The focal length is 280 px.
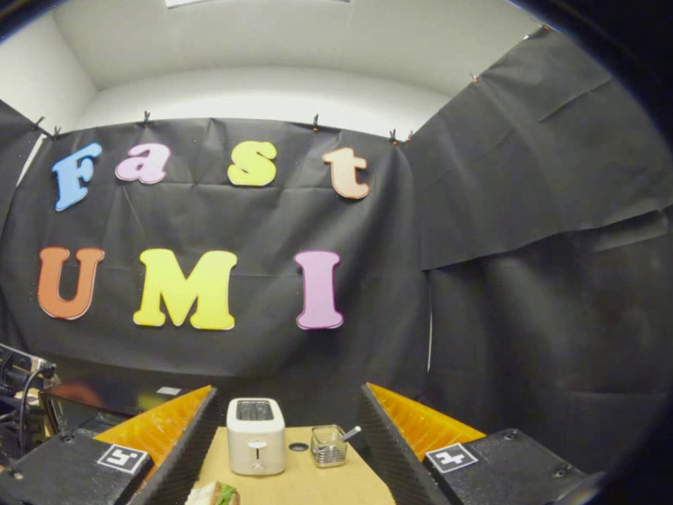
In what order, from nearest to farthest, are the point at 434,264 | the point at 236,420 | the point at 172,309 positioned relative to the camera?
the point at 236,420 → the point at 172,309 → the point at 434,264

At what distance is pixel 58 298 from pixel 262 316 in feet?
2.65

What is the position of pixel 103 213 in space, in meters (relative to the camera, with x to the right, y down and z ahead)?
(-0.867, -0.204, 0.772)

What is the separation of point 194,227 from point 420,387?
111.2 centimetres

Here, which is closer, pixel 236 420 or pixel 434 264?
pixel 236 420

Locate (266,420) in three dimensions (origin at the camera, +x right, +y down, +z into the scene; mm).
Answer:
(-136, 416, 488)

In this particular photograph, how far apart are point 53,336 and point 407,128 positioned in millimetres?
2006

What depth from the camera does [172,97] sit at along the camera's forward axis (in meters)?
1.09

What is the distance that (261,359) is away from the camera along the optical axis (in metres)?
0.83

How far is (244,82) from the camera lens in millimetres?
1267

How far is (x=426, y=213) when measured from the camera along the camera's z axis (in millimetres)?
1089

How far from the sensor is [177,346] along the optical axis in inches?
29.67

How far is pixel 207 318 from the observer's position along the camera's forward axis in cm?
82.2

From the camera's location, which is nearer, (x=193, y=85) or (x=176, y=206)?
(x=176, y=206)

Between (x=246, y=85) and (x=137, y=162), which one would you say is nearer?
(x=137, y=162)

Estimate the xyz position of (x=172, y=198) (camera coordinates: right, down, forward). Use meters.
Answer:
(-0.613, -0.257, 0.918)

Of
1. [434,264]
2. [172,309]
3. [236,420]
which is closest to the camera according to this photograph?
[236,420]

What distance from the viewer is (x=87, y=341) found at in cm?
62.4

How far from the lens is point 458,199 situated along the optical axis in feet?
3.00

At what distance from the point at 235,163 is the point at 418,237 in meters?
0.82

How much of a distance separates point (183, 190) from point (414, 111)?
142.3cm

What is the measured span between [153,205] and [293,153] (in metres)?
0.64

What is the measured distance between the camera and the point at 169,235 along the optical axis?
86.8 cm
